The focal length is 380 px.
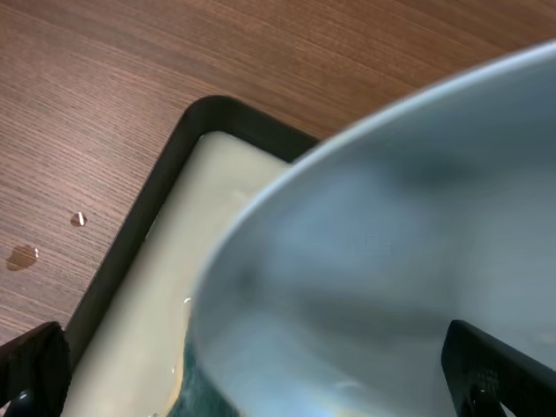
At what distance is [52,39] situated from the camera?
0.268m

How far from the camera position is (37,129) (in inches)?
9.96

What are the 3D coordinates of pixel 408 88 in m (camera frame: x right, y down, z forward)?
(0.106, -0.098, 0.313)

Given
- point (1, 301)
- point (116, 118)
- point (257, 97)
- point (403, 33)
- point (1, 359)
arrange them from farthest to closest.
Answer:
point (403, 33)
point (257, 97)
point (116, 118)
point (1, 301)
point (1, 359)

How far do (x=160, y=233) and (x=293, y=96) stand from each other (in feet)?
0.475

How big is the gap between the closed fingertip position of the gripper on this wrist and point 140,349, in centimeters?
17.2

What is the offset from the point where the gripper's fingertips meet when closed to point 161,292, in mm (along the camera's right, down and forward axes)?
(-71, 22, 149)

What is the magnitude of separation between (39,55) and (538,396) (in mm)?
329

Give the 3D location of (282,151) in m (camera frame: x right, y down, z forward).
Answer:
(0.002, -0.041, 0.268)

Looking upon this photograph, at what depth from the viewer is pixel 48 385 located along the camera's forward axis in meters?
0.084

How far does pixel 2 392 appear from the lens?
70mm

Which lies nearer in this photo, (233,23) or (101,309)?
(101,309)

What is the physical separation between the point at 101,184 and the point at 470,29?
1.096 feet

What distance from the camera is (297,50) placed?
303 millimetres

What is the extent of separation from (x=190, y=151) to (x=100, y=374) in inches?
6.17

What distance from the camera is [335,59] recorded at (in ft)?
1.007

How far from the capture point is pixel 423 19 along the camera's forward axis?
13.02 inches

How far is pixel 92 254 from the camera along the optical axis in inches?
9.55

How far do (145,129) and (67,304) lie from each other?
0.426ft

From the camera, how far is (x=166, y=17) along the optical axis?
28.9cm

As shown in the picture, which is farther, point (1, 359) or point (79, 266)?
point (79, 266)

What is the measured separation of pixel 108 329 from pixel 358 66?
0.887 ft

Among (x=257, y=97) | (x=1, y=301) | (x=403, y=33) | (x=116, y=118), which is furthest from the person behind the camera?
(x=403, y=33)

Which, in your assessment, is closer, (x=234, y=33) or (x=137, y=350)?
(x=137, y=350)

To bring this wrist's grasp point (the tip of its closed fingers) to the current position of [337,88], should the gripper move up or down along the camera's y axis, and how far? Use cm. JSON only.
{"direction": "up", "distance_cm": 12.9}

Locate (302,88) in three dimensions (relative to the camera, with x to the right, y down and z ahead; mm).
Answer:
(19, -94, 296)

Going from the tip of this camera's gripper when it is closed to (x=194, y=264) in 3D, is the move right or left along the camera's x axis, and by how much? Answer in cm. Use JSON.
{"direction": "left", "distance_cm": 5.1}
